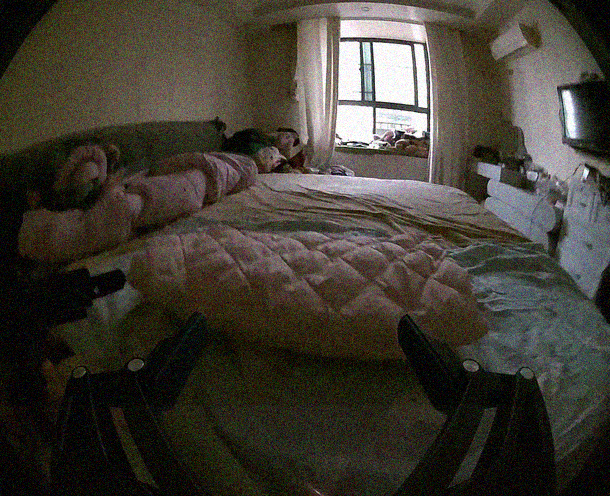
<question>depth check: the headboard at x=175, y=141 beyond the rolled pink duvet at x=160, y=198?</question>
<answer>Yes</answer>
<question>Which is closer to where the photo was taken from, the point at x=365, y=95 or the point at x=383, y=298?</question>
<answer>The point at x=383, y=298</answer>
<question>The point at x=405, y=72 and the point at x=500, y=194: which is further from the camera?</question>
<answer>The point at x=405, y=72</answer>
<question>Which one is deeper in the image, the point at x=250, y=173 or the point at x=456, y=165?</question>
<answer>The point at x=456, y=165</answer>
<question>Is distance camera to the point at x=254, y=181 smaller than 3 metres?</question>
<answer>Yes</answer>
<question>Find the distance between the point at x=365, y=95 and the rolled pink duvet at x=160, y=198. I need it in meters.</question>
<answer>3.24 metres</answer>
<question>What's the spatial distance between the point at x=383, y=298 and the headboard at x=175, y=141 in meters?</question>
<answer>1.92 metres</answer>
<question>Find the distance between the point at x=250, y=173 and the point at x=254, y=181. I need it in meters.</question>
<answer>0.12 metres</answer>
